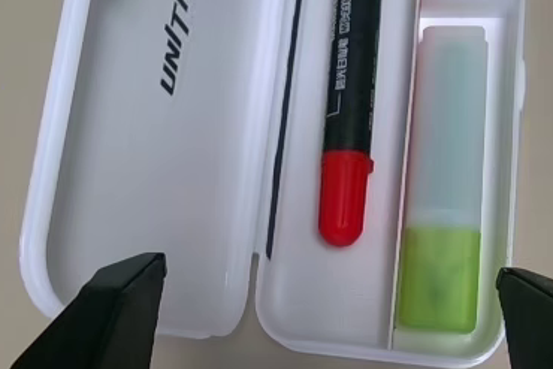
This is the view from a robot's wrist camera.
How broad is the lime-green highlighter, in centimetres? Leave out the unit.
2.6
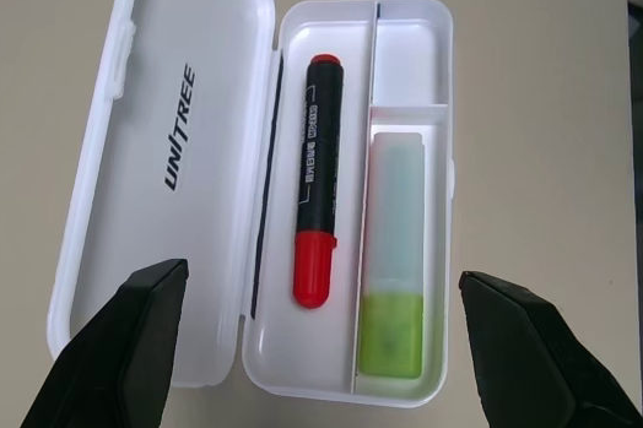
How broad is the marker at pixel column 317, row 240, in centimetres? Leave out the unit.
1.6
